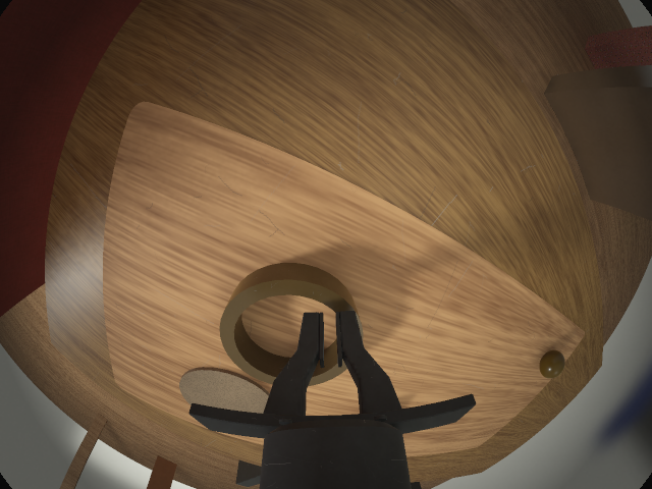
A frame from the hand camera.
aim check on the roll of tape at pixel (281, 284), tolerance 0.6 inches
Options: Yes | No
No
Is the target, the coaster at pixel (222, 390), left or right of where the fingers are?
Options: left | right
left
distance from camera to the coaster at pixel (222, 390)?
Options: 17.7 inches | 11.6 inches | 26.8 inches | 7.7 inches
7.7 inches
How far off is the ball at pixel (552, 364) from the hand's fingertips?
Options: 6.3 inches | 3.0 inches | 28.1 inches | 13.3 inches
13.3 inches
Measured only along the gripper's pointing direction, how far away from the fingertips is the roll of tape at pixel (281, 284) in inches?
0.3 inches
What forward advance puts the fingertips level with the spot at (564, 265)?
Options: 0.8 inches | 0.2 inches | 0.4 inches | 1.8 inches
1.8 inches
